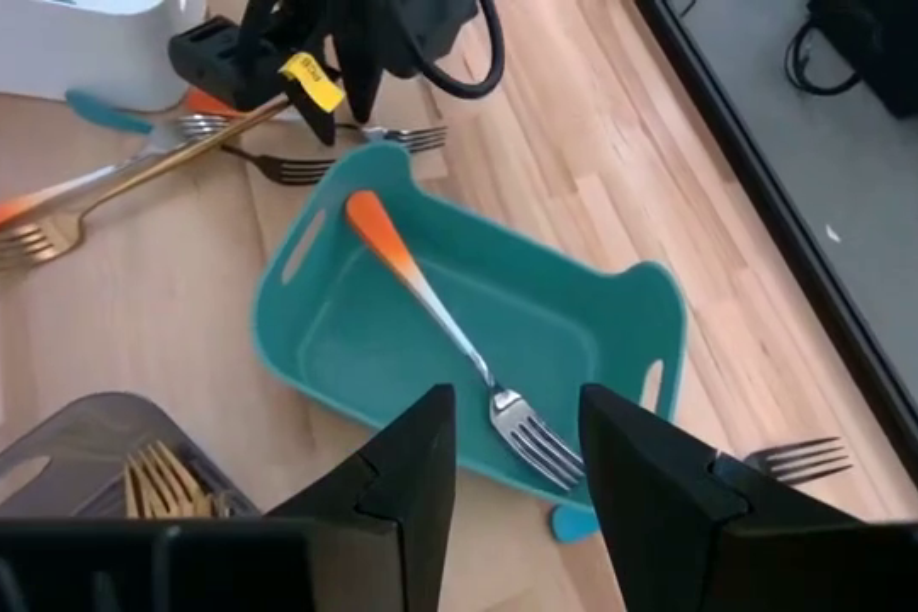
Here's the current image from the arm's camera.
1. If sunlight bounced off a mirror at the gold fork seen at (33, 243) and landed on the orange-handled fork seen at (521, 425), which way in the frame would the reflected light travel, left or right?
right
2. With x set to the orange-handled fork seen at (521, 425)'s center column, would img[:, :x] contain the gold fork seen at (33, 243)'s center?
yes
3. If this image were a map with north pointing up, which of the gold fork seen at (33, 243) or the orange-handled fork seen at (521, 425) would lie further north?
the gold fork
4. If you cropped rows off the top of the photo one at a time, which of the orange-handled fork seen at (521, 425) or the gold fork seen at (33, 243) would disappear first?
the gold fork
